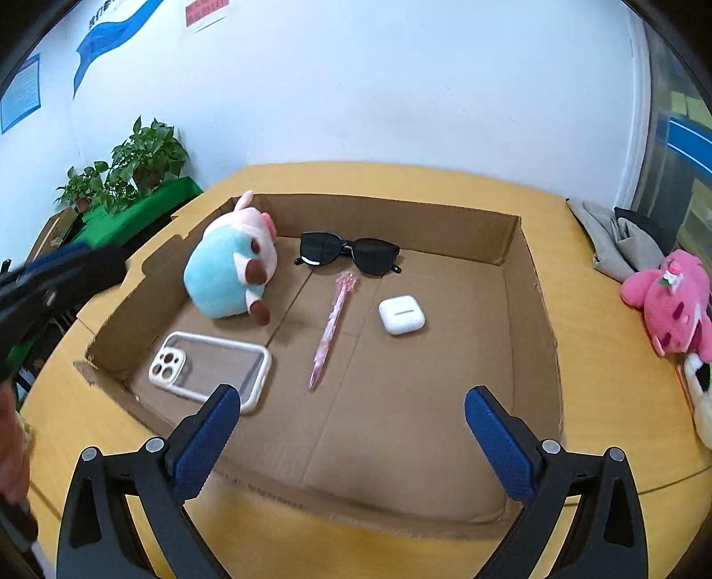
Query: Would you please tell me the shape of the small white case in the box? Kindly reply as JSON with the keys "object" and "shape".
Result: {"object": "small white case", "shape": "rounded rectangle"}
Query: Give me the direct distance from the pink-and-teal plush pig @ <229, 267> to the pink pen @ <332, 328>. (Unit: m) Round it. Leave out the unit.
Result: 0.13
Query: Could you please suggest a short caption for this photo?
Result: Gripper facing a box of everyday items
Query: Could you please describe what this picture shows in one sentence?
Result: A two-jawed gripper is held in front of a shallow cardboard box on a wooden-topped table, with a plush toy, sunglasses, a pen, a phone case and a small white case inside the box.
